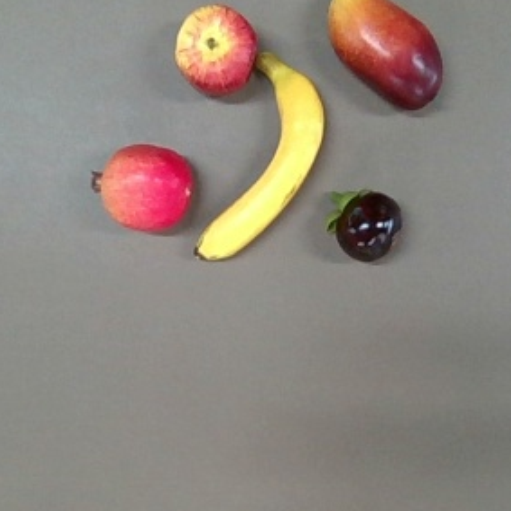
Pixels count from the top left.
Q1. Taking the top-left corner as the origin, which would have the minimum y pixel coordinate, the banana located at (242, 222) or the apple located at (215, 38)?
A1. the apple

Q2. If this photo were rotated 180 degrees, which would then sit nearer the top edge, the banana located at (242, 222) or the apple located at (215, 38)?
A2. the banana

